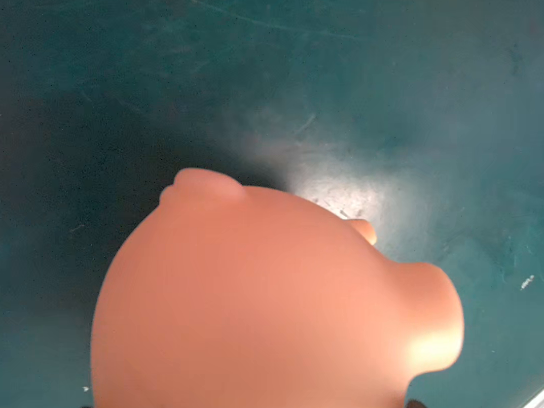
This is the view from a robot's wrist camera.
How would the gripper need to translate, in its own coordinates, for its tips to touch the peach piggy bank at (x=265, y=336) in cm? Just the number. Count right and down and forward as positive.
=> (0.4, -2.5, -0.2)
